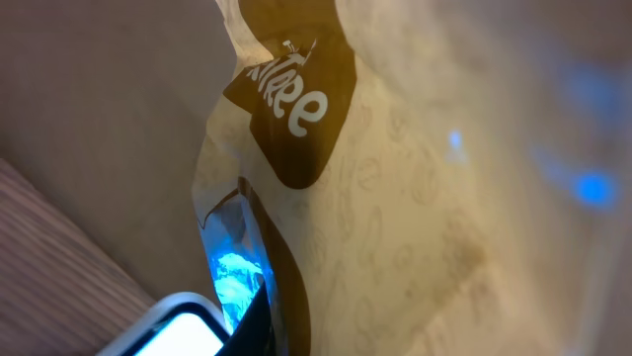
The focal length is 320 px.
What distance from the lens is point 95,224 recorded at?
0.929 ft

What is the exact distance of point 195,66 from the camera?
0.233m

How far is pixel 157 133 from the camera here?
25.2 cm

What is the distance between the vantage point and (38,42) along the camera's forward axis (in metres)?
0.247

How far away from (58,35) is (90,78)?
0.038m

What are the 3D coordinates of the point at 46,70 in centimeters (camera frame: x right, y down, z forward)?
(-21.2, -8.4, 25.2)

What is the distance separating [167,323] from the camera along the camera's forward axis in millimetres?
184

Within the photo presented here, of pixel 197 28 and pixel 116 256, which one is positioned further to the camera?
pixel 116 256

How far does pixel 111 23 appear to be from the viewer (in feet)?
0.768

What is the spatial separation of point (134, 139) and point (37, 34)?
107 millimetres

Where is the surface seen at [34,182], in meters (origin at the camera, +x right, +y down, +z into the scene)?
(-0.239, 0.005, 0.272)

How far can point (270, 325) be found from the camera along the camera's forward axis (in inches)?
2.54

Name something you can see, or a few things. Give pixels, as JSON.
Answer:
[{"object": "snack packet", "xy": [395, 199]}]

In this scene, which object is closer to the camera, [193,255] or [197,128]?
[197,128]

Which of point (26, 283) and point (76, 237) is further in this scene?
point (76, 237)

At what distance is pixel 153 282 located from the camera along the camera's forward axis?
0.289 meters

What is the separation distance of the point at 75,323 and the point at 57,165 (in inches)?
5.30
